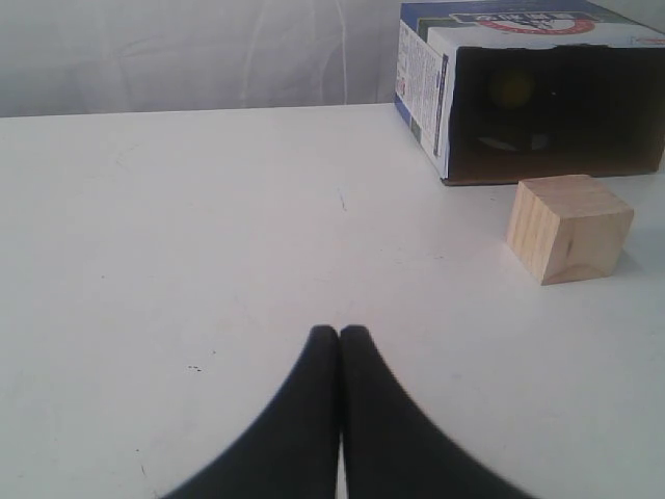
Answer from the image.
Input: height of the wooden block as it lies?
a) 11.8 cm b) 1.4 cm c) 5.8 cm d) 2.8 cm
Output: c
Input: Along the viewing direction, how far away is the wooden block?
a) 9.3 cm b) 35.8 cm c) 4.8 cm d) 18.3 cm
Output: b
